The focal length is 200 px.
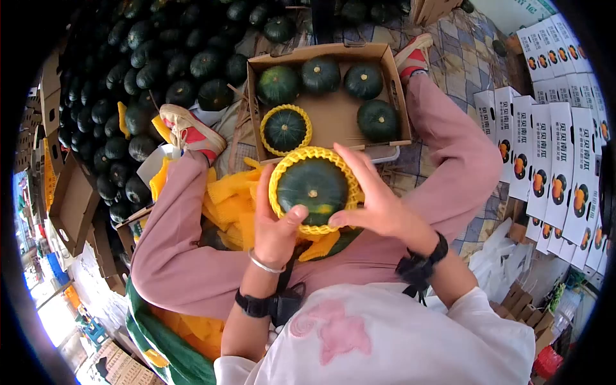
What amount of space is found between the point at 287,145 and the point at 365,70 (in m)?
0.256

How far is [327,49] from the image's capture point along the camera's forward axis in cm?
37.0

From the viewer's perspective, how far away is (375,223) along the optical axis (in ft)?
0.835

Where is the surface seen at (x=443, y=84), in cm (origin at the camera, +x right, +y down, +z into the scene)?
(45.4, -37.3, 52.2)

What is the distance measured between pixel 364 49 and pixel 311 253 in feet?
1.563

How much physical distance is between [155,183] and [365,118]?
1.874 ft

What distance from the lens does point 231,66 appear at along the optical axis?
0.467 meters

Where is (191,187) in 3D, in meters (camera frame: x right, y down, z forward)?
(-0.300, -0.003, 0.411)

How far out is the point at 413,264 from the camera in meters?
0.240

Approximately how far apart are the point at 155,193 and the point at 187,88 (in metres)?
0.320

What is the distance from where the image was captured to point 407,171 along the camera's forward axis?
57.8 centimetres

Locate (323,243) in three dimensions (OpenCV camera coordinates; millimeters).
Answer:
(16, 119, 419)

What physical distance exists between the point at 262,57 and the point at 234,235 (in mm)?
481

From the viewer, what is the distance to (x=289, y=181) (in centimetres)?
26.7

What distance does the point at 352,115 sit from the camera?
46.1 cm

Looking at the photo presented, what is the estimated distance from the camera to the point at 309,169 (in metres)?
0.268

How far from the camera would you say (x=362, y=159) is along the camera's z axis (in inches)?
10.59

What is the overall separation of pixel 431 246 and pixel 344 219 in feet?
0.452

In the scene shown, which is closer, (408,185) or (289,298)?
(289,298)
